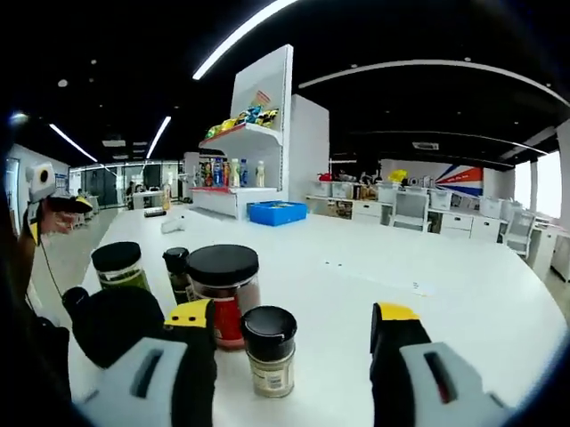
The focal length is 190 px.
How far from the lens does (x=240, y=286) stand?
0.172 m

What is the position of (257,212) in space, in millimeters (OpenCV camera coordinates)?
(-180, -10, 922)

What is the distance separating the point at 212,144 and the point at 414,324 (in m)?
1.502

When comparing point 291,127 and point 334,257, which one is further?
point 291,127

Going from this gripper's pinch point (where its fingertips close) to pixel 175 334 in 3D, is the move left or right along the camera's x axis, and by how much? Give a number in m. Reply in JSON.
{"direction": "left", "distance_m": 0.063}

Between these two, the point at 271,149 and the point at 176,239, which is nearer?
the point at 176,239

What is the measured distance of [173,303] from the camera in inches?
10.03

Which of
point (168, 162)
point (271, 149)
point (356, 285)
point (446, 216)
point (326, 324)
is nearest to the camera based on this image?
point (326, 324)

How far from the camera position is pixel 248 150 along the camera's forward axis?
129.5 cm

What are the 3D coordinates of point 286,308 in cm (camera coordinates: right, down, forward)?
(-1.3, 15.7, 28.5)

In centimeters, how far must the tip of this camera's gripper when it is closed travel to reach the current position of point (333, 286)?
25.4

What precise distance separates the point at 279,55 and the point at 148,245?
1510mm

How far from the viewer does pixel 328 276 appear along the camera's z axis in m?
0.401

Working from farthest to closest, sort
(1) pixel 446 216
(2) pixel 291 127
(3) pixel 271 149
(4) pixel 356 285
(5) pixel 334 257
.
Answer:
(2) pixel 291 127 > (1) pixel 446 216 > (3) pixel 271 149 > (5) pixel 334 257 > (4) pixel 356 285

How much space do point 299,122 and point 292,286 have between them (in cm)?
308.6

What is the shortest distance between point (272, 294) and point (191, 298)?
0.151 meters

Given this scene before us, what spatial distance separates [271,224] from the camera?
878mm

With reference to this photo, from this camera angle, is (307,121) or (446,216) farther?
(307,121)

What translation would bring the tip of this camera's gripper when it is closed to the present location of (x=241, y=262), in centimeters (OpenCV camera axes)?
(-6.5, -0.5, 5.5)

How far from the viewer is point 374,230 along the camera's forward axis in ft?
2.641

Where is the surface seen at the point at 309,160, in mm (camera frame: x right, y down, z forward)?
(269, -941, 3202)

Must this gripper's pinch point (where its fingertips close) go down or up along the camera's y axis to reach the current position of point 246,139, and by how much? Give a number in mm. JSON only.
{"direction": "up", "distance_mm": 549}

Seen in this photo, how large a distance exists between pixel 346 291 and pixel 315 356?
0.567ft

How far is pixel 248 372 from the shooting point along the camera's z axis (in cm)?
15.1

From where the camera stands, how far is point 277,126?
1.162 meters

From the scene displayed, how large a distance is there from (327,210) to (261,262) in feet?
10.568

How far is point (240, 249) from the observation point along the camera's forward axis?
218mm
